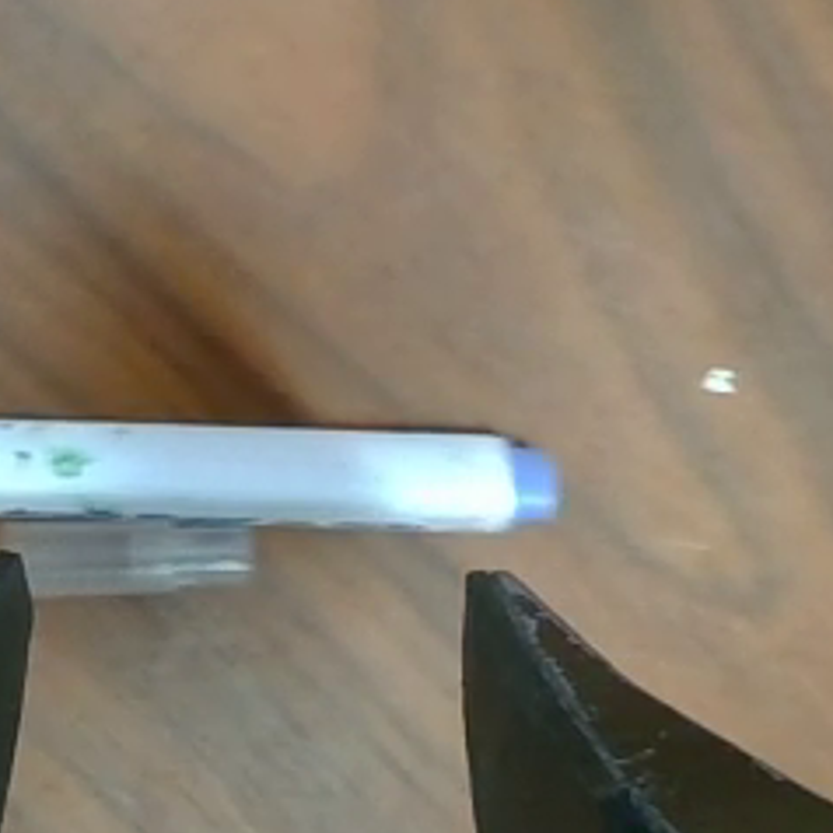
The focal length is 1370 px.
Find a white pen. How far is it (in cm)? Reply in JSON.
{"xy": [117, 470], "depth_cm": 17.5}
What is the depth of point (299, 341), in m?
0.183
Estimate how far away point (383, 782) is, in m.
0.197
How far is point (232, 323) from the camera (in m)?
0.182
